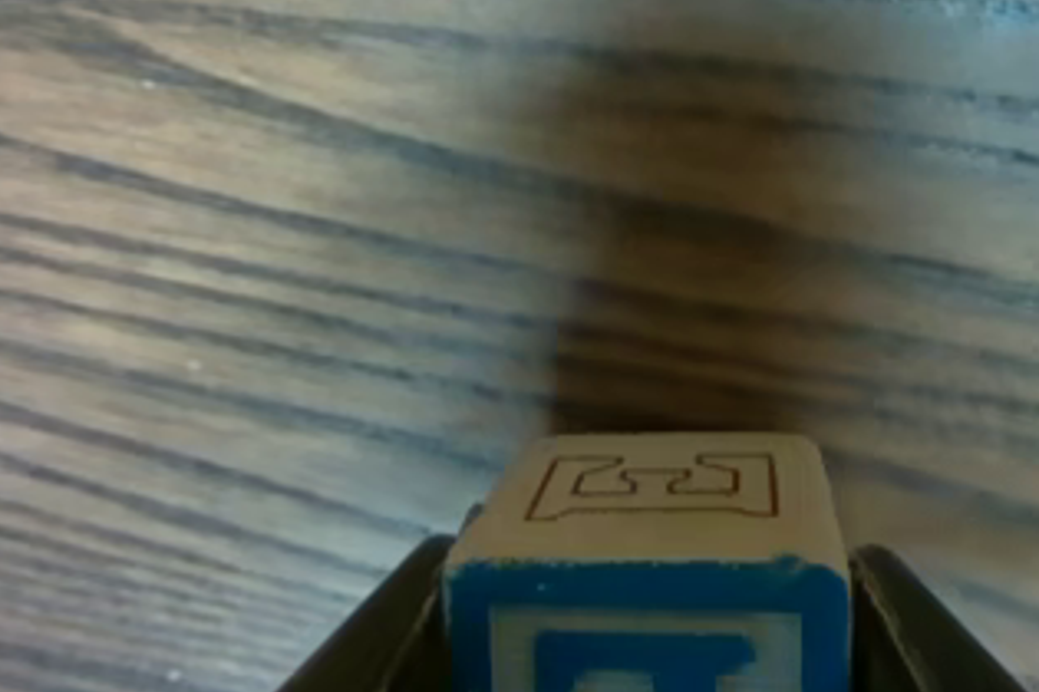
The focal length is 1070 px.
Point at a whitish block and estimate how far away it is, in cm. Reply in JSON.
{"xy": [644, 571], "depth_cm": 7.8}
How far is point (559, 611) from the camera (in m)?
0.079
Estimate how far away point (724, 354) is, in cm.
11.1
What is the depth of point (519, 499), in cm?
9.3
